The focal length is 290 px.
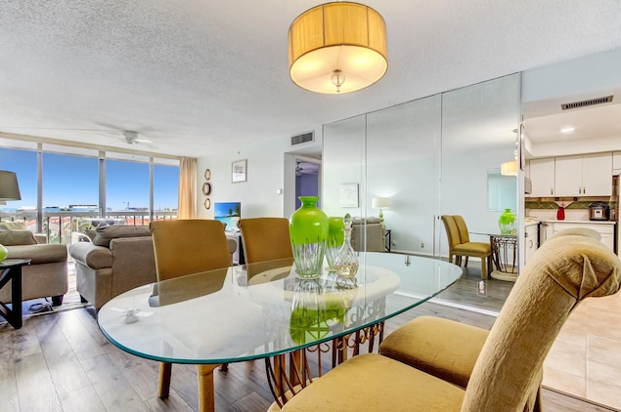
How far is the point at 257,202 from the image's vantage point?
581 centimetres

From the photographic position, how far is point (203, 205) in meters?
7.15

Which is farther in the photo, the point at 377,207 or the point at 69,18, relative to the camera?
the point at 377,207

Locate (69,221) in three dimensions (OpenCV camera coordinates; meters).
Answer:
(-4.84, 0.31, 5.90)

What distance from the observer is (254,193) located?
5.88 metres

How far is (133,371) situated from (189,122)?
3552mm

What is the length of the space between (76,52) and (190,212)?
5149 mm

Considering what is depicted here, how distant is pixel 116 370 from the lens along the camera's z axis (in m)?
1.83

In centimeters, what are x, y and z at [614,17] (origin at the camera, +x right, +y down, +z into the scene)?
(200, -124, 192)

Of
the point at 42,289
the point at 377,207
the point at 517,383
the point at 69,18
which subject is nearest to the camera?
the point at 517,383

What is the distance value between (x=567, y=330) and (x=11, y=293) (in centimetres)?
496

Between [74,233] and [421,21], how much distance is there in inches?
253

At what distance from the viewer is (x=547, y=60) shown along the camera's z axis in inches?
99.4

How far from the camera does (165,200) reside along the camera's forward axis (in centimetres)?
726

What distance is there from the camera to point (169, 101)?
11.6 feet

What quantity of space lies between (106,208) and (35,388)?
18.1ft

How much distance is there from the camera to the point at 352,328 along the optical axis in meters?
1.03

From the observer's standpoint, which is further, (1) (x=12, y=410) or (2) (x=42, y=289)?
(2) (x=42, y=289)

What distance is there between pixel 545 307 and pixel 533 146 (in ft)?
19.3

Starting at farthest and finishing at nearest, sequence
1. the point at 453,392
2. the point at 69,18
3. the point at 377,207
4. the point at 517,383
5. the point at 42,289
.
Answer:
the point at 377,207
the point at 42,289
the point at 69,18
the point at 453,392
the point at 517,383

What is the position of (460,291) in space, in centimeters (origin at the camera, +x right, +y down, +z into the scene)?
(173, 99, 339)

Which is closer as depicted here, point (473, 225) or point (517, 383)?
point (517, 383)

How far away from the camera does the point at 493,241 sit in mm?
3173
